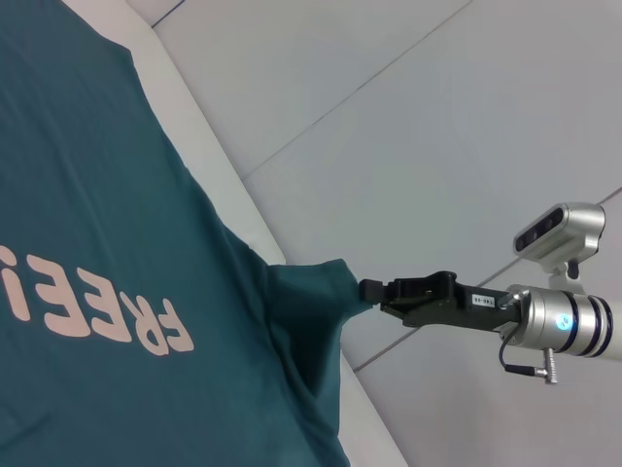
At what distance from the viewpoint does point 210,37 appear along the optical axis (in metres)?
1.079

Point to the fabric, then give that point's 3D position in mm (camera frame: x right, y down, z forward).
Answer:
(301, 292), at (-3, 56, 609)

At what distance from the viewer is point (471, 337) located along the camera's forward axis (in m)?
0.819

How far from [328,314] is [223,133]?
536 millimetres

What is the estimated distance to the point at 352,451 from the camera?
2.092ft

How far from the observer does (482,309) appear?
0.524 m

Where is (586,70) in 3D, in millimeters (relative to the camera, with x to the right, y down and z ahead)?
(395, -235, 839)

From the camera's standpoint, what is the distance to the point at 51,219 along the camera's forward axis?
38.6 centimetres

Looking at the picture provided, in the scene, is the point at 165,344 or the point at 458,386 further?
the point at 458,386

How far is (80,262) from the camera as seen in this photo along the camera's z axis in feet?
1.262

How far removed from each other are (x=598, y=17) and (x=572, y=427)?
1.852ft

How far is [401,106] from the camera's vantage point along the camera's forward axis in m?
0.928

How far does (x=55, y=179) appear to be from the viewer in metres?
0.423

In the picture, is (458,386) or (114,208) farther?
(458,386)

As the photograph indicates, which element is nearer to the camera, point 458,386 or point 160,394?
point 160,394

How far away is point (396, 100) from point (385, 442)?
508 millimetres

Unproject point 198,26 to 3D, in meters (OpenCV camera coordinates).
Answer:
(-0.194, -0.387, 1.091)

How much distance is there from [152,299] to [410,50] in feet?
2.188
